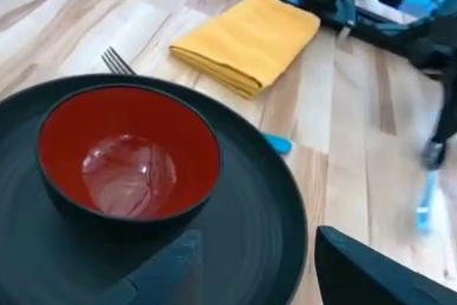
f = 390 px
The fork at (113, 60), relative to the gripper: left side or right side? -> left
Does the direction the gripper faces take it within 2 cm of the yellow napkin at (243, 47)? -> Nope.
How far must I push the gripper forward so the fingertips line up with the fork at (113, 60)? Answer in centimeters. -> 28.7
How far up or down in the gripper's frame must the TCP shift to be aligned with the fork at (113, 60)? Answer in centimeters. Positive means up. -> 3.6
